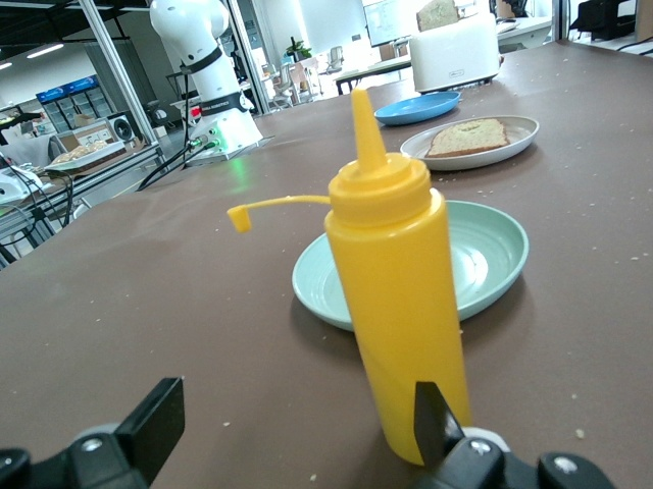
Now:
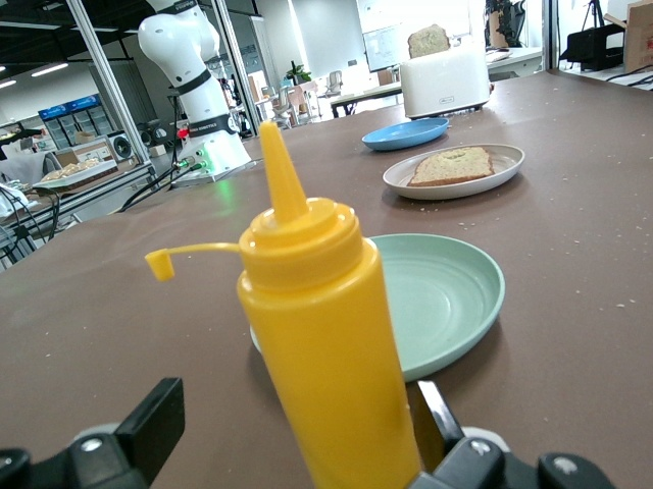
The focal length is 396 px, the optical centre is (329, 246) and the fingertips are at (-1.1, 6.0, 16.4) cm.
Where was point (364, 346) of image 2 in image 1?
[431, 277]
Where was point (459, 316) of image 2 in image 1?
[485, 271]
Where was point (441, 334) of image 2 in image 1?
[468, 287]
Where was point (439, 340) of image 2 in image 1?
[467, 292]
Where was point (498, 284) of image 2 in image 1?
[522, 242]
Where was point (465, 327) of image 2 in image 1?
[492, 280]
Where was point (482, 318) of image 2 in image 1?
[507, 272]
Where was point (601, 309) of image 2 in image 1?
[616, 262]
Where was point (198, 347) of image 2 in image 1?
[240, 309]
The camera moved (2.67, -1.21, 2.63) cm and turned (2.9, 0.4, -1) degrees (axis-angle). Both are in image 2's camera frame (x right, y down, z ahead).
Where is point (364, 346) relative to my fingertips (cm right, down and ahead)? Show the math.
Match in image 1: (431, 277)
Lens distortion: small
With the camera's turn undone = (431, 277) rotated by (-2.9, -0.4, 1) degrees = (428, 299)
Parallax in x = 428 - 364 = 64 px
Pixels from centre = 428 - 329 = 99 px
Depth = (focal length * move right - pixels from centre * move ahead) / parallax = (396 * 2.67 - 99 * 2.63) / 64 = (1057.32 - 260.37) / 64 = 796.95 / 64 = 12.5 cm
Right of the camera = (x - centre x) * depth / focal length = (364 - 329) * 12.5 / 396 = 1.1 cm
Down from the camera = (y - centre y) * depth / focal length = (346 - 246) * 12.5 / 396 = 3.2 cm
Offset = (right, down, depth) - fingertips = (1.1, 3.2, 12.5) - (-1.1, 6.0, 16.4) = (2.2, -2.8, -3.9) cm
Is that point where the fingertips would close? no
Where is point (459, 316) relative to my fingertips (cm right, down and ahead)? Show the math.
Match in image 1: (485, 271)
Lens distortion: small
With the camera's turn undone = (485, 271) rotated by (-2.9, -0.4, 1) degrees = (482, 294)
Parallax in x = 482 - 459 = 23 px
Pixels from centre = 482 - 329 = 153 px
Depth = (focal length * move right - pixels from centre * move ahead) / parallax = (396 * 2.67 - 153 * 2.63) / 23 = (1057.32 - 402.39) / 23 = 654.93 / 23 = 28.5 cm
Right of the camera = (x - centre x) * depth / focal length = (459 - 329) * 28.5 / 396 = 9.4 cm
Down from the camera = (y - centre y) * depth / focal length = (316 - 246) * 28.5 / 396 = 5.0 cm
Offset = (right, down, depth) - fingertips = (9.4, 5.0, 28.5) - (-1.1, 6.0, 16.4) = (10.5, -1.0, 12.1) cm
Is that point where the fingertips would close? no
